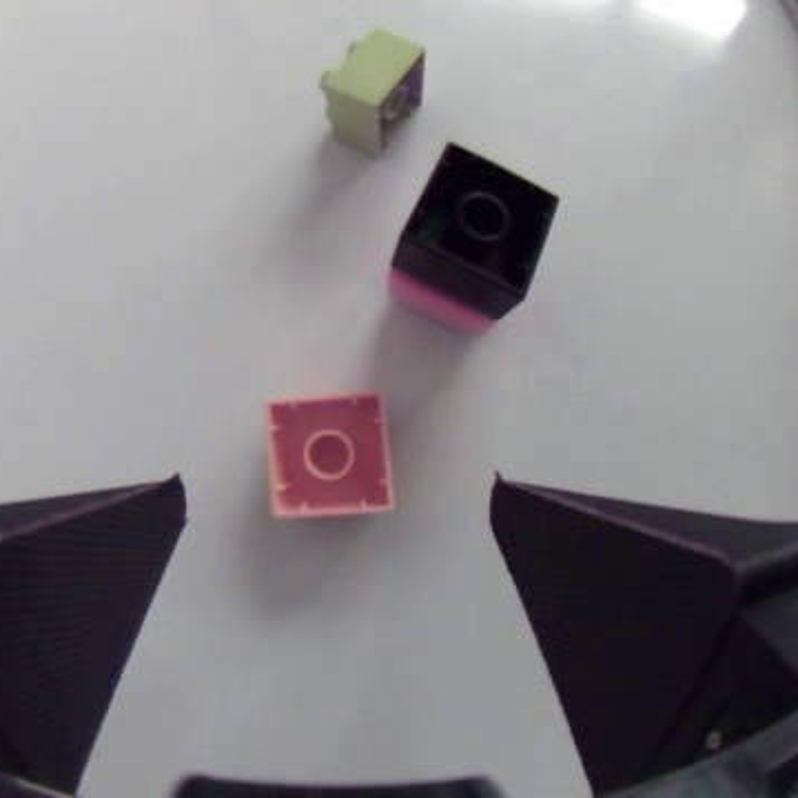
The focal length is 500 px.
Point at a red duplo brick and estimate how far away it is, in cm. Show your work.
Position in the image: (331, 457)
Endpoints: (266, 461), (389, 451)
Size in the image = √((389 − 266)² + (461 − 451)²) = 123 px
True size ≈ 3.3 cm
Depth = focal length × true size ÷ size in the image = 500 × 3.3 ÷ 123 = 13.4 cm
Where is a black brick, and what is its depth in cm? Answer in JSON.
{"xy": [473, 231], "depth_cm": 11.1}
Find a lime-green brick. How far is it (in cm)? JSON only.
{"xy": [375, 89], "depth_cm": 13.5}
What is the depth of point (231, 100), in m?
0.174
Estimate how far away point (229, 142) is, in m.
0.171
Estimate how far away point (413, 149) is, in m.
0.164
